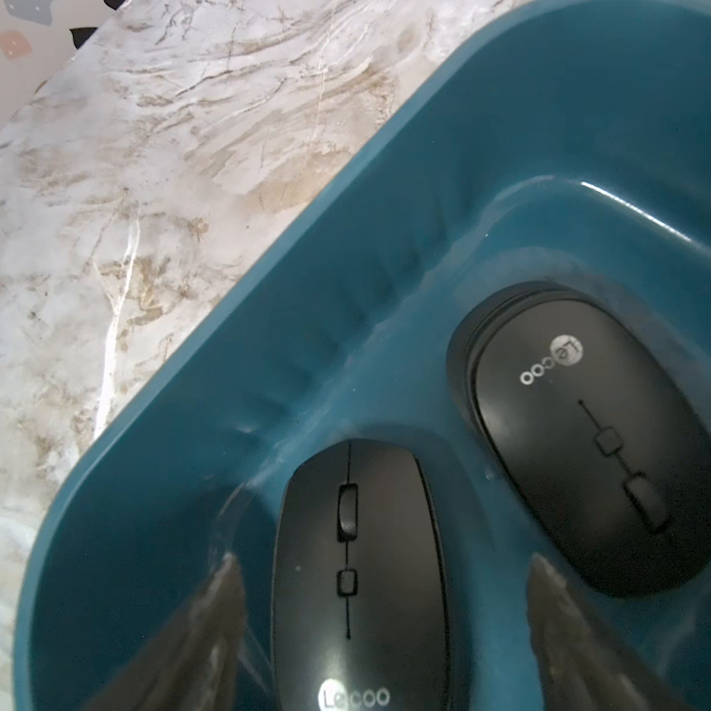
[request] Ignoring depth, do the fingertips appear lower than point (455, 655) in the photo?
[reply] No.
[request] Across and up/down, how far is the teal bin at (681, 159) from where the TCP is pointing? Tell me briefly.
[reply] Roughly 98 millimetres to the right and 83 millimetres up.
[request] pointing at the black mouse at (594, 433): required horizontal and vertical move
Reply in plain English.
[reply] 59 millimetres to the right and 18 millimetres up in the tool frame.
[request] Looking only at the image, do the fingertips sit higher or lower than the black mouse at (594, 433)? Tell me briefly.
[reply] The fingertips are lower in the image.
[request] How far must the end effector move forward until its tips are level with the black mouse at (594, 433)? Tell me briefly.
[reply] About 31 millimetres along the axis.
